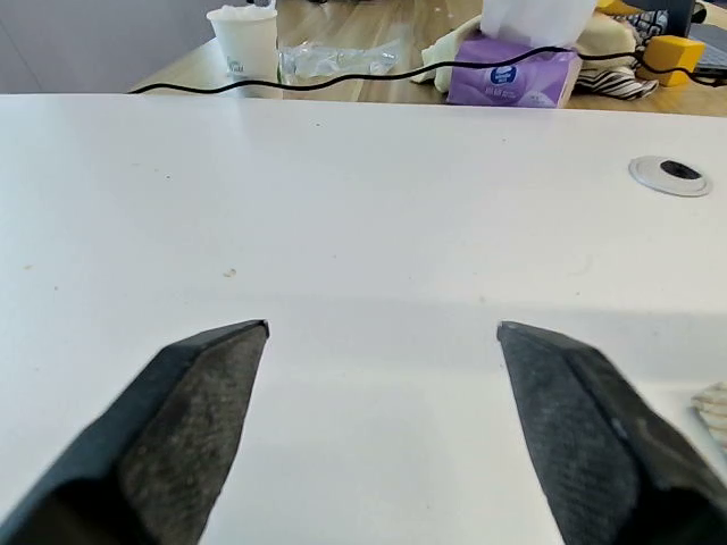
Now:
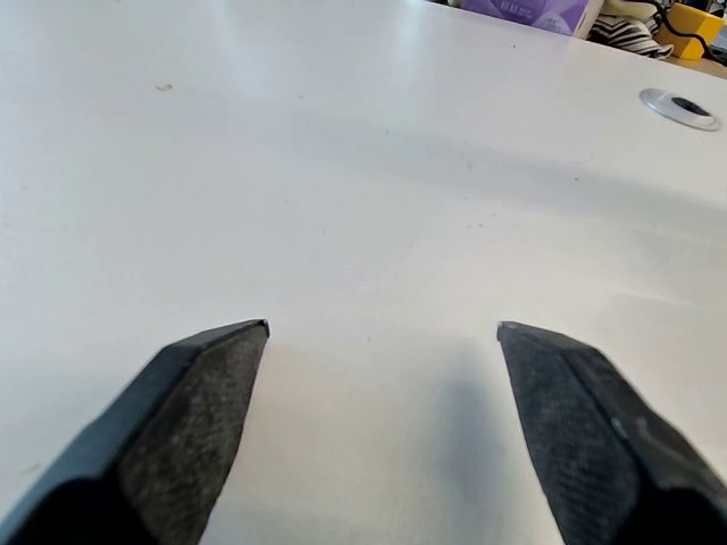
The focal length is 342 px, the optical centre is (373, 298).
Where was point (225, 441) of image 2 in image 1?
on the gripper
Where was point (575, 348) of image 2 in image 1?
on the gripper
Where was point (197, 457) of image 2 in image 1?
on the gripper
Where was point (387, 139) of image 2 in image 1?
[407, 283]
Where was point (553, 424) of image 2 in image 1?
on the gripper
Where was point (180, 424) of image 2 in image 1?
on the gripper
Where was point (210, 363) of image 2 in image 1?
on the gripper
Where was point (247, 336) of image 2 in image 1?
on the gripper
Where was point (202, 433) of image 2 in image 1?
on the gripper
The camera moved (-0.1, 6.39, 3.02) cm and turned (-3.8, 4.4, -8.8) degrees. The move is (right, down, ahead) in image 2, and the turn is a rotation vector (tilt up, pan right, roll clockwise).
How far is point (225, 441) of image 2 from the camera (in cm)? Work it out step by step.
In image 1: it moves with the camera, so can't triangulate
Estimated depth ≈ 7.4 cm
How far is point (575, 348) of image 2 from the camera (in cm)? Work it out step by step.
In image 1: it moves with the camera, so can't triangulate
Estimated depth ≈ 7.0 cm
